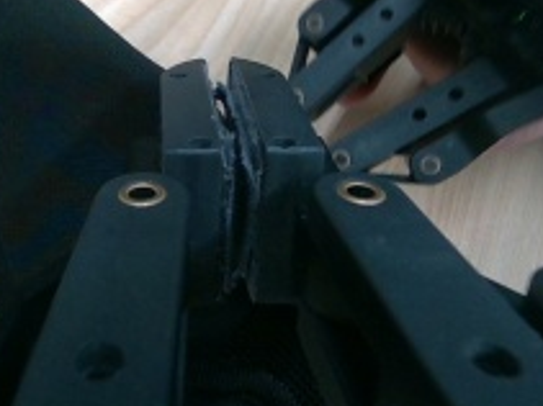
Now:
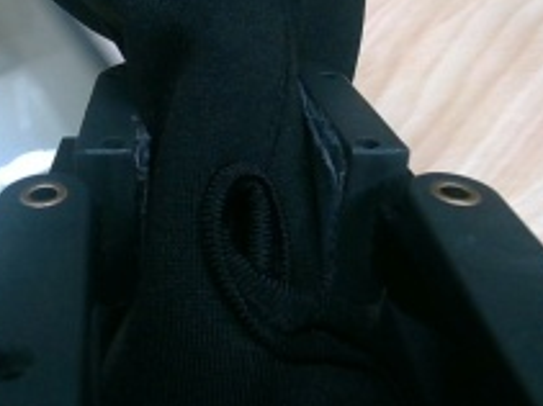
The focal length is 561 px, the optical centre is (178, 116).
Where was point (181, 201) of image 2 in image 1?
moved
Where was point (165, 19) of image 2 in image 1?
moved
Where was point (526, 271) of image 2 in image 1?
on the gripper
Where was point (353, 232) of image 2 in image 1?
on the gripper
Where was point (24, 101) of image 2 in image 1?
out of view
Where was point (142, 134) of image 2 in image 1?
on the gripper
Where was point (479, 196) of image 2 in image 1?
on the gripper
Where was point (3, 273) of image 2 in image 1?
on the gripper
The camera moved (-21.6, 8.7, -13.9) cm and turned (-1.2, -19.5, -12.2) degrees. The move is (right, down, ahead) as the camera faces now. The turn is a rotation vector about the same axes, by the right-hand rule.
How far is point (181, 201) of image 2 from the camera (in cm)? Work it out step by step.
Match in image 1: it moved, so can't triangulate
Depth by eye ~ 8.5 cm
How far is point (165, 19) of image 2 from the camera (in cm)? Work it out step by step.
Match in image 1: it moved, so can't triangulate
Depth by eye ~ 9.7 cm
